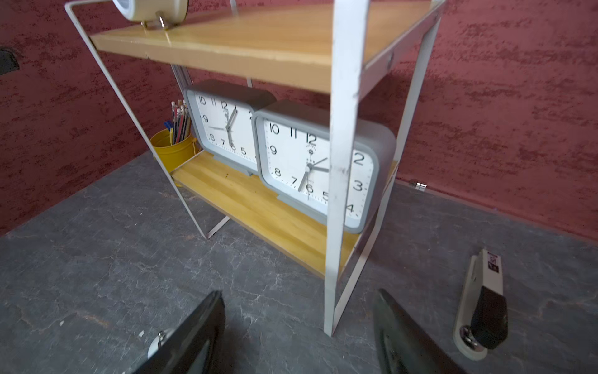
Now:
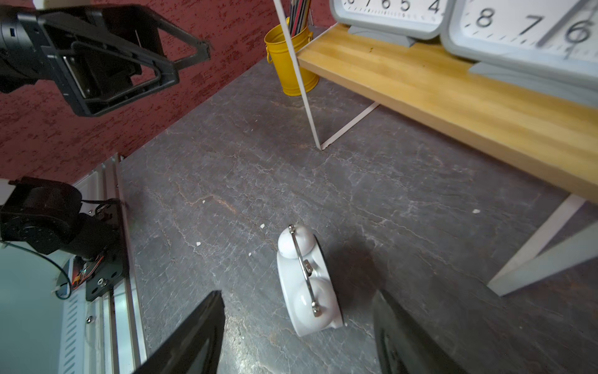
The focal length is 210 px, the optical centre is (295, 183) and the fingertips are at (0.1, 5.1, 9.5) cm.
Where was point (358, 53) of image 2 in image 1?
[218, 177]
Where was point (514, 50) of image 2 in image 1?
[292, 190]
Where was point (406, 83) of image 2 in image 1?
[245, 206]
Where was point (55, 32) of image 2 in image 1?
out of view
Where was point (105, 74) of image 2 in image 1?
out of view
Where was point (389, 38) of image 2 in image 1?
[237, 168]
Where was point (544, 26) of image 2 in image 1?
[298, 182]
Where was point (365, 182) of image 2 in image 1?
[244, 264]
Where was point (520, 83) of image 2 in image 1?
[297, 208]
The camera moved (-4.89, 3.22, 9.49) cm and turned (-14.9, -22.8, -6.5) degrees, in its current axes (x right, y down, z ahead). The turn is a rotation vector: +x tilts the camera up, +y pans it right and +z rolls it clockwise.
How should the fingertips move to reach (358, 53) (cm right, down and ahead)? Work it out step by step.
Same point in image 1: (218, 177)
Lens distortion: small, but non-square pixels can throw off triangulation
Depth ≈ 22.4 cm
Right of the camera ≈ 6.8 cm
Down from the camera ≈ -12.9 cm
From the fingertips = (right, down, depth) - fingertips = (6.8, -12.9, 22.4) - (0.1, 5.1, 9.5) = (6.7, -18.0, 12.9) cm
Is that point where the fingertips would close? no
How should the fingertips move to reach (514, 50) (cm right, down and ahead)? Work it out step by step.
Same point in image 1: (292, 190)
Lens distortion: small
Without the rotation = (292, 190) rotated by (14.9, 22.8, 6.5) degrees = (384, 137)
Disparity in x = 384 - 514 = -130 px
Pixels from centre = 384 - 295 = 89 px
Depth = (focal length * move right - pixels from centre * move ahead) / disparity = (210 * (-4.89) - 89 * 9.49) / (-130) = (-1026.9 - 844.61) / (-130) = -1871.51 / (-130) = 14.4 cm
Right of the camera ≈ 15.1 cm
Down from the camera ≈ -8.5 cm
From the fingertips = (right, down, depth) - fingertips = (15.1, -8.5, 14.4) - (0.1, 5.1, 9.5) = (15.0, -13.6, 4.9) cm
Is that point where the fingertips would close? no
